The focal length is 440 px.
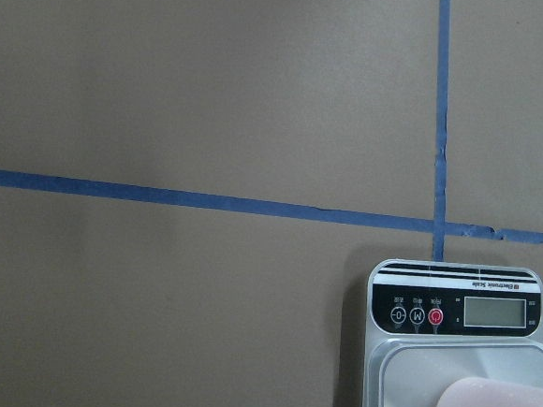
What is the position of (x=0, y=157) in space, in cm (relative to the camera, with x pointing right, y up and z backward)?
(-17.0, 2.9, -27.4)

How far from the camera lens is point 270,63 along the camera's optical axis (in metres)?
0.322

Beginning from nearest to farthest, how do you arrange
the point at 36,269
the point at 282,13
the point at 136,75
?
the point at 36,269
the point at 136,75
the point at 282,13

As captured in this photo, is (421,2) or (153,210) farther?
(421,2)

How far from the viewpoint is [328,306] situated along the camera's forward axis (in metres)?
0.312

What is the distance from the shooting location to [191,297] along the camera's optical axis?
29.1 centimetres

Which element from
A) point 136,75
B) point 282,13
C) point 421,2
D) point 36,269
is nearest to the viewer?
point 36,269

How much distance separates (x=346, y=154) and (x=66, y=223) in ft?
0.657

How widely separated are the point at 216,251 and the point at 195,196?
1.60 inches

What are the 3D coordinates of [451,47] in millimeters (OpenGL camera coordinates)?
(148, 129, -360)

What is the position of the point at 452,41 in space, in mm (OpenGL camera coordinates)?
(149, 134, -360)

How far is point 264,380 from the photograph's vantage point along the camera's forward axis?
0.296m

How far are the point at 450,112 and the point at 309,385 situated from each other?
0.783ft

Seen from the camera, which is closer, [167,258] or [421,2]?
[167,258]

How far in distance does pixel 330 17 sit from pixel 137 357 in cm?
28.2

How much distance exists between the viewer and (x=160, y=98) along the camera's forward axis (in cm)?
30.1

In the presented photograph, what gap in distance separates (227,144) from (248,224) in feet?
0.191

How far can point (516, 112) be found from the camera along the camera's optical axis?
0.367 m

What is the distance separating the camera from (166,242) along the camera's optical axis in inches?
11.47

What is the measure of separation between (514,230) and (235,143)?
0.238 m

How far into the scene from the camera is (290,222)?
0.312 metres

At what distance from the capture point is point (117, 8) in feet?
0.988

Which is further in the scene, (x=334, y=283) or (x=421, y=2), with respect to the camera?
(x=421, y=2)
